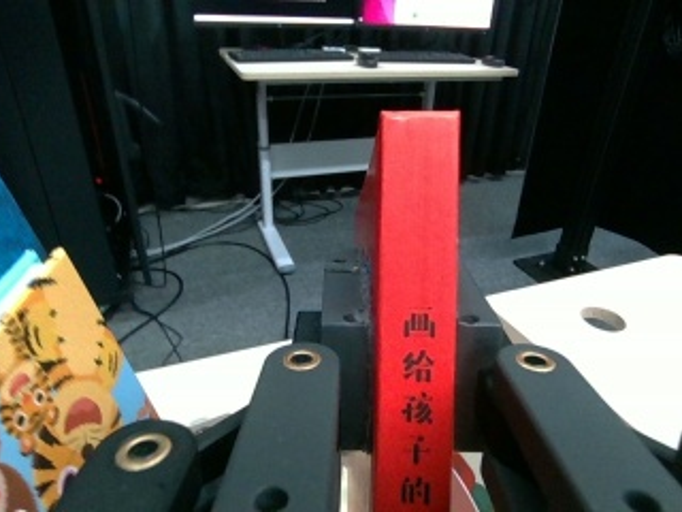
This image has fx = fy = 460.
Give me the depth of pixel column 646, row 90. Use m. Approx. 1.50 m
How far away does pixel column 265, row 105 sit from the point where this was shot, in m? Approx. 1.68 m
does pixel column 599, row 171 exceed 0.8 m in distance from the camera Yes
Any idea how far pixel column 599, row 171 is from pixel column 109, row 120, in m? Approx. 1.55 m
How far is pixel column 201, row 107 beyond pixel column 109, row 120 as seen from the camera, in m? Approx. 0.89 m
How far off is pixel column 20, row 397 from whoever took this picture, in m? Approx. 0.11 m
